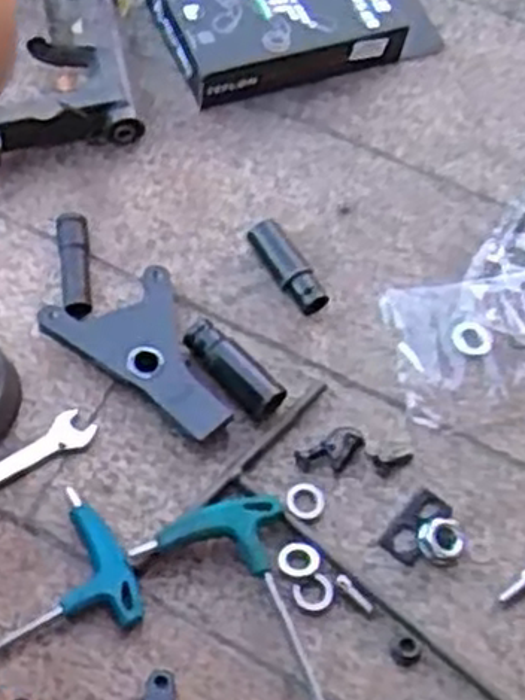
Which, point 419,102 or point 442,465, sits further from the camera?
point 419,102

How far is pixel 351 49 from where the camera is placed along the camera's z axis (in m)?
0.851

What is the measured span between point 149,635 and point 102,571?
47 millimetres

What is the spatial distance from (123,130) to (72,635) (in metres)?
0.389

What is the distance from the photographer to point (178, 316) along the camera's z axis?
0.757 m

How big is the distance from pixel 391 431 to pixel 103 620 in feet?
0.750

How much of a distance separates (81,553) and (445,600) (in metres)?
0.225

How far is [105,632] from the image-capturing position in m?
0.639

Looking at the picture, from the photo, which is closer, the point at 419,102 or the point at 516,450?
the point at 516,450

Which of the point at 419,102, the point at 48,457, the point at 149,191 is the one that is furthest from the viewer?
the point at 419,102

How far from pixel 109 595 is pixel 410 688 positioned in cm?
18.4

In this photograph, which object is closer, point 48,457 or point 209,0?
point 48,457

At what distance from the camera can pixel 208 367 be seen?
0.720m

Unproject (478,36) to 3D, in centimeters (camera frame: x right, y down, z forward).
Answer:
(18.2, -27.0, 92.2)

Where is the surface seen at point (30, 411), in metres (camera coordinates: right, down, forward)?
(-0.157, 0.042, 0.700)

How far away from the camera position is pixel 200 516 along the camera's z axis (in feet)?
2.163

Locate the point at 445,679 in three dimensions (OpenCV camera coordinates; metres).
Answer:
(0.104, 0.193, 0.651)

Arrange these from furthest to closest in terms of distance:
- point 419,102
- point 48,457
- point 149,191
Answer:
point 419,102
point 149,191
point 48,457

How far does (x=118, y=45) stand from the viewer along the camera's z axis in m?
0.834

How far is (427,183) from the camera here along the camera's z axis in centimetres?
83.5

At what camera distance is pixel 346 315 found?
769 mm

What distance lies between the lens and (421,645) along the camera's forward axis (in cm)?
65.8

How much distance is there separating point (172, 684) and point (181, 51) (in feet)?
1.619
